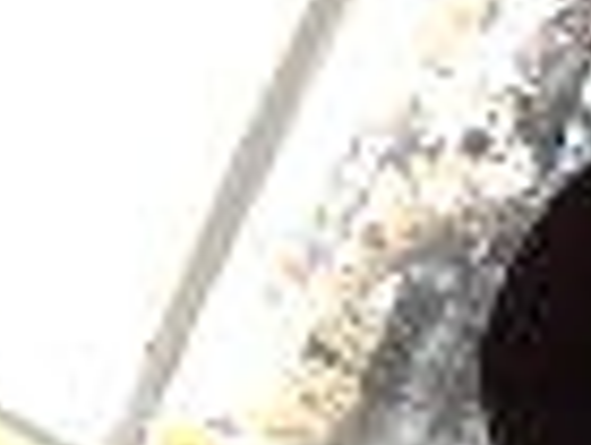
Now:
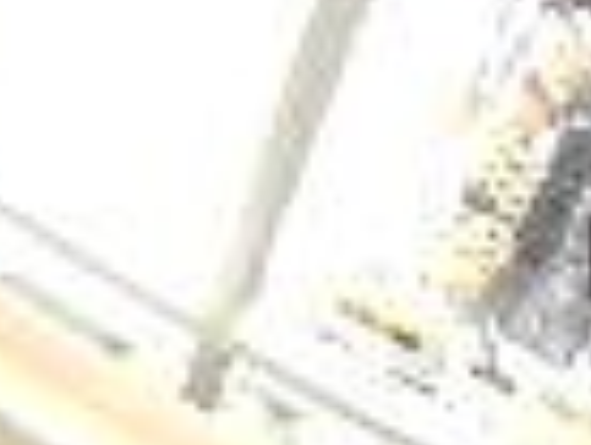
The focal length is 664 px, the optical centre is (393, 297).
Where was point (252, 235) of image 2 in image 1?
[150, 379]
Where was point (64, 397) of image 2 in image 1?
out of view
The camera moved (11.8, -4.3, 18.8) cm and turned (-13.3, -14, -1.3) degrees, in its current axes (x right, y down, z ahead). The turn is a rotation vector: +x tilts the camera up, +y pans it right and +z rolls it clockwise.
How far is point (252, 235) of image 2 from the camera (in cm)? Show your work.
Match in image 1: (150, 379)
Lens distortion: too large to triangulate
Depth by eye: about 144.4 cm
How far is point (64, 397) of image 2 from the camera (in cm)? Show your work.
Match in image 1: out of view, so can't triangulate
Depth by eye: about 133.3 cm
